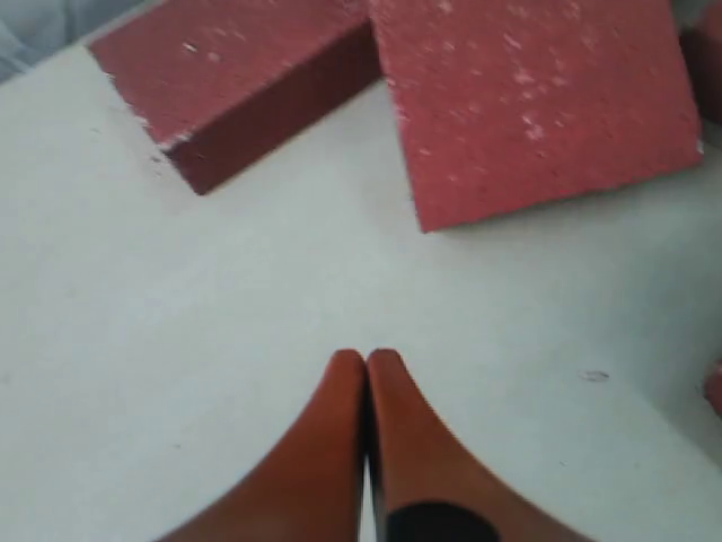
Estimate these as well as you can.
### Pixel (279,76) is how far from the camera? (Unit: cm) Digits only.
30.1

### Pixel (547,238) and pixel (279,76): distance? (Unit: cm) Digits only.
16.5

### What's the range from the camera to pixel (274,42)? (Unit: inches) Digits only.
12.3

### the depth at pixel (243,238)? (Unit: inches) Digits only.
12.2

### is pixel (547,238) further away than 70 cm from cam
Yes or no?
no

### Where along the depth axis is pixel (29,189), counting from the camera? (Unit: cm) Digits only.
35.7

